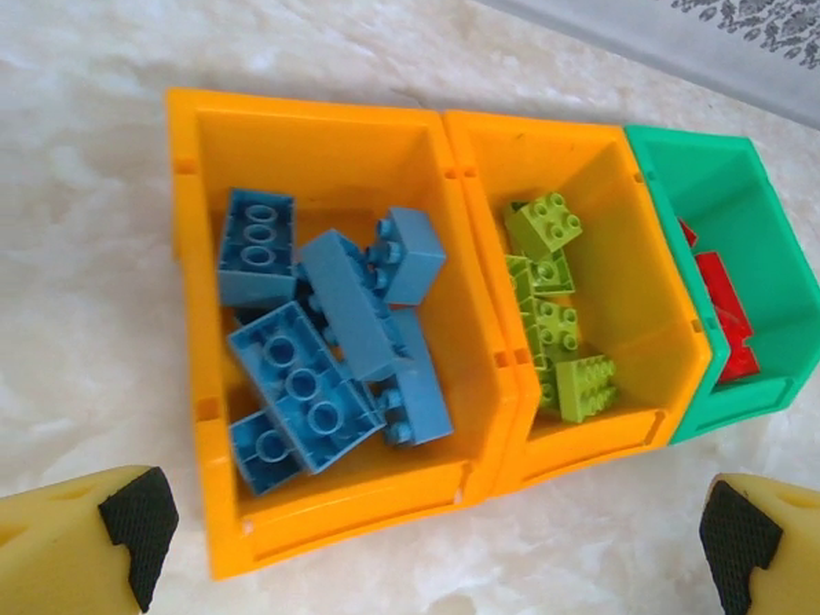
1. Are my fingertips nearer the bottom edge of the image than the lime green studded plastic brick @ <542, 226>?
Yes.
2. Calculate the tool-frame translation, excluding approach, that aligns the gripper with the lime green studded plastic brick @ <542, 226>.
You'd move 0.063 meters right and 0.028 meters down.
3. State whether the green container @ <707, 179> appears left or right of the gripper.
Right for the green container.
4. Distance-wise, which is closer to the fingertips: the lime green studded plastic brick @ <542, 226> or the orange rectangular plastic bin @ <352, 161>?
The orange rectangular plastic bin is closer.
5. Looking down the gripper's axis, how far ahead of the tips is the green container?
About 0.308 meters.
